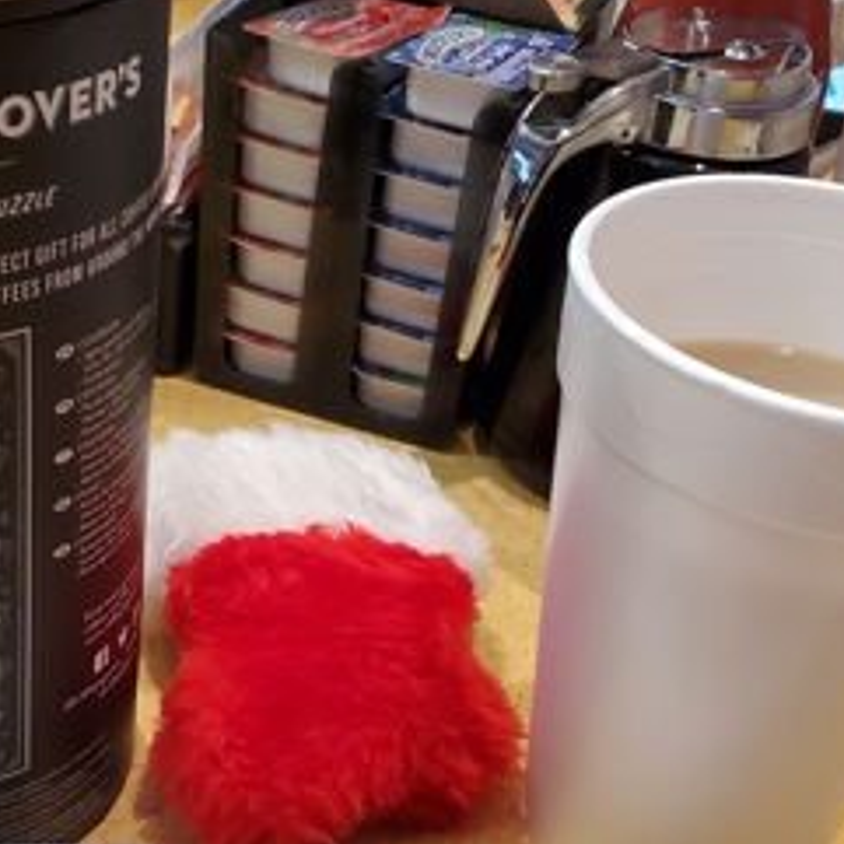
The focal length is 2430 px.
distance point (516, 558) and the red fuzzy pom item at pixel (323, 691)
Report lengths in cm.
Roughly 11.6cm.

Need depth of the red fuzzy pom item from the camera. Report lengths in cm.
Roughly 53.7cm.

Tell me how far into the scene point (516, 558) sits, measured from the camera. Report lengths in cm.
Roughly 63.4cm.

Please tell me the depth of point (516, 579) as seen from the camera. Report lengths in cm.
Roughly 62.7cm.

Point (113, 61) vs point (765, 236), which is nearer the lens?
Point (113, 61).

